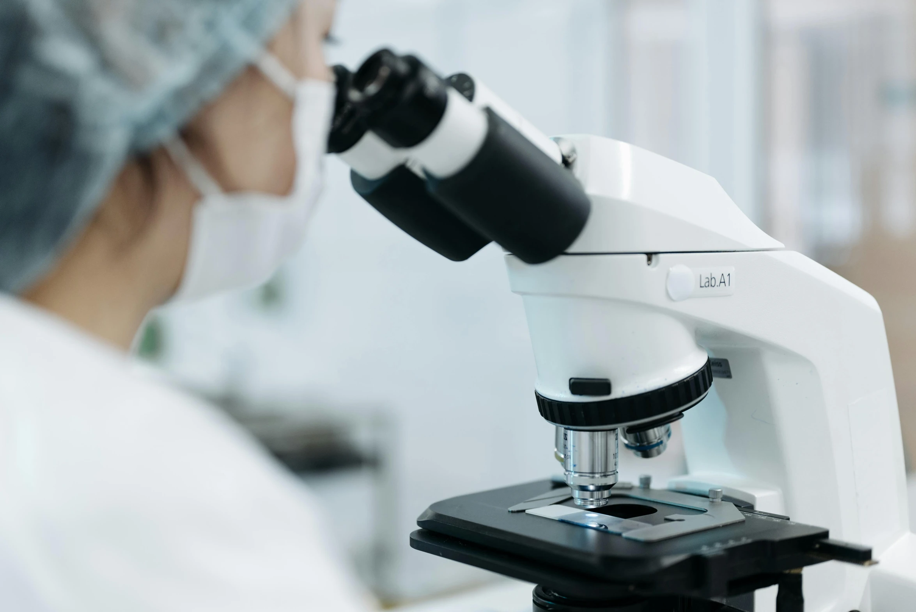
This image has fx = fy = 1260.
the white face mask located at (x=254, y=215) distance from viewpoint - 61.3cm
sensor-to-microscope stage located at (x=619, y=553) distance - 61.6cm
depth at the black knurled ring located at (x=629, y=403) - 65.2cm
straight-line distance the microscope stage located at (x=619, y=553) to the silver objective barrel located at (x=590, y=465) - 7.4cm
the black eyepiece tube located at (x=517, y=196) depth - 60.0cm
range to the silver objective barrel located at (x=590, y=465) - 68.1cm
